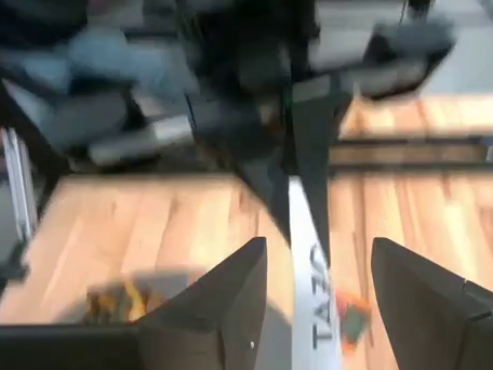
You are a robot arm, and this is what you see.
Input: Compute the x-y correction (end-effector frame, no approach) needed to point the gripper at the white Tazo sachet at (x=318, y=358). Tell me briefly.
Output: 0.0 inches left and 1.5 inches down, then it's aligned.
